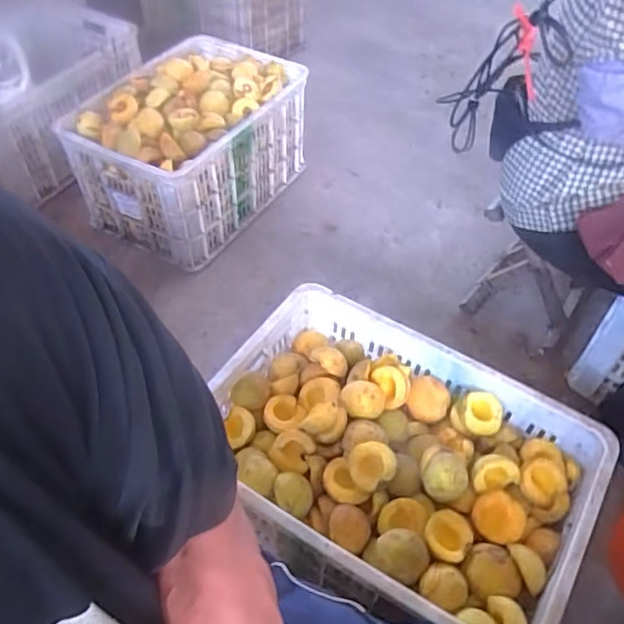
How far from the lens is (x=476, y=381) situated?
2.816ft

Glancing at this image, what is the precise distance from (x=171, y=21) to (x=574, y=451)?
182.7cm

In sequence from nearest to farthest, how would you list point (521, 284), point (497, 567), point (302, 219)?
point (497, 567) < point (521, 284) < point (302, 219)

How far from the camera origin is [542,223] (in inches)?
36.46

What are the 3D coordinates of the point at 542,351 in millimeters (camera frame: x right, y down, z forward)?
(489, 84, 1198)

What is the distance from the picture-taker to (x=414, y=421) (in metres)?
0.862

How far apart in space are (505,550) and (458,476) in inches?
4.15

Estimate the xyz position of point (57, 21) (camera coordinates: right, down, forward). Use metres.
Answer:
(-0.687, -0.785, 1.575)

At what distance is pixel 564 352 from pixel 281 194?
2.609 feet

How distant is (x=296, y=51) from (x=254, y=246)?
0.950 m

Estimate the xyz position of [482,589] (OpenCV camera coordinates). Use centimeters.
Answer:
(21.1, 34.3, 68.8)

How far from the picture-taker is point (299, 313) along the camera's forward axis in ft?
3.139

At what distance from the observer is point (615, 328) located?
100.1cm

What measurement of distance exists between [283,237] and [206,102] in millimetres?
350

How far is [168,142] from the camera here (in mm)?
1187

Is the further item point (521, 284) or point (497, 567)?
point (521, 284)

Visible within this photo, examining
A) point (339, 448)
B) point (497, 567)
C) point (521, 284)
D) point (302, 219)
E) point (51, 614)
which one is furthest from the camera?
point (302, 219)

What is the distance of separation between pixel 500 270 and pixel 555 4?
59.2 centimetres

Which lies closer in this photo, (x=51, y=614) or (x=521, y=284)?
(x=51, y=614)

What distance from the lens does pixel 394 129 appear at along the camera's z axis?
171.8 centimetres

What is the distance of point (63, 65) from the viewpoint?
60.63 inches

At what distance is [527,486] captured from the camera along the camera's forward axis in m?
0.775

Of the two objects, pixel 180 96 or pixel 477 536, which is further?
pixel 180 96
